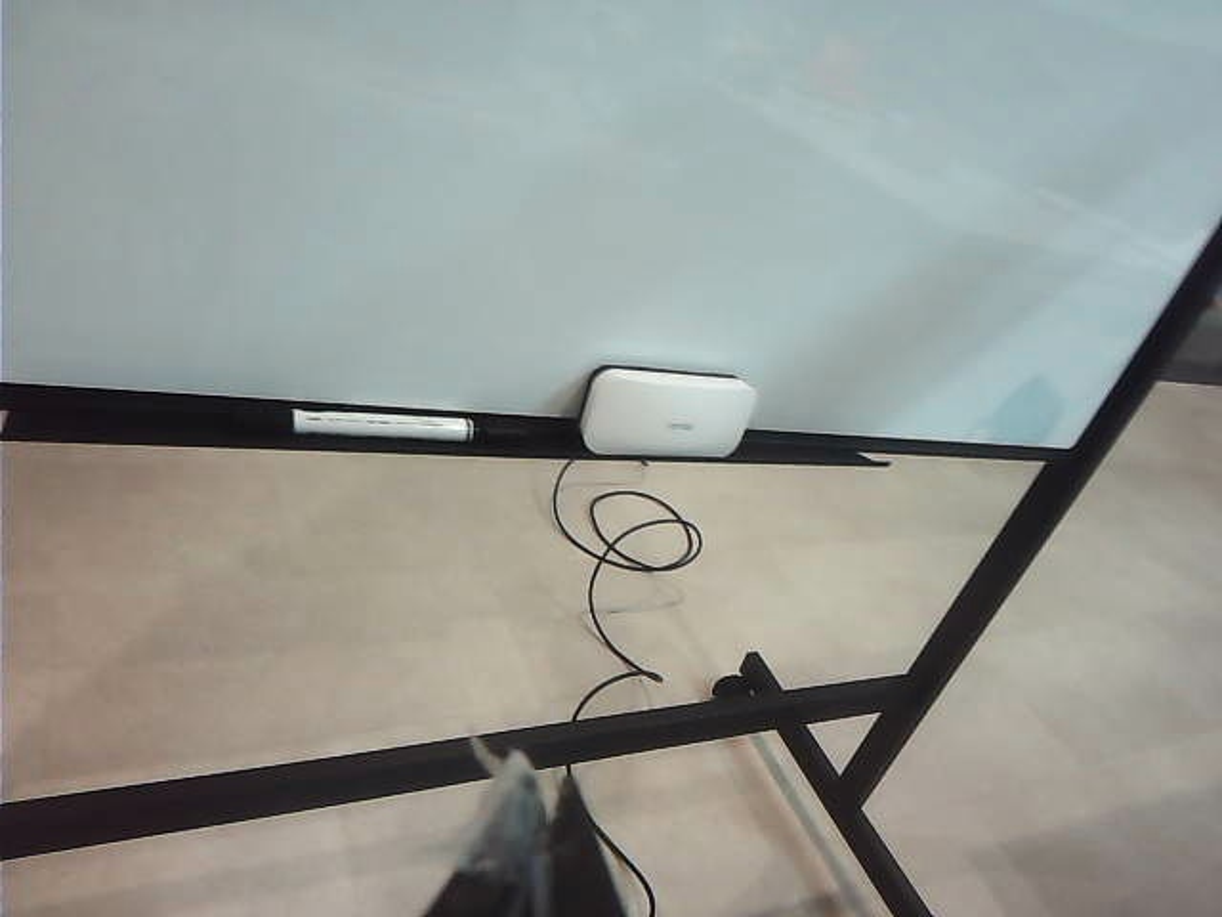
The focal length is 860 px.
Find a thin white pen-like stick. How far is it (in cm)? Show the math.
Location: (384, 423)
Edge pixels: (292, 421), (473, 430)
Size in the image = sqrt((473 - 292)^2 + (430 - 421)^2) = 181 px
Physical size ≈ 10.8 cm
Depth = focal length * physical size / size in the image = 860 * 10.8 / 181 = 51.3 cm
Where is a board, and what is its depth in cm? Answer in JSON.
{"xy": [480, 191], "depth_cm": 48.3}
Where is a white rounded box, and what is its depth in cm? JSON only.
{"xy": [667, 413], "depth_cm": 59.5}
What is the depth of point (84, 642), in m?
1.138
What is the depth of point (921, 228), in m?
0.624
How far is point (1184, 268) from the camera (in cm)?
77.3
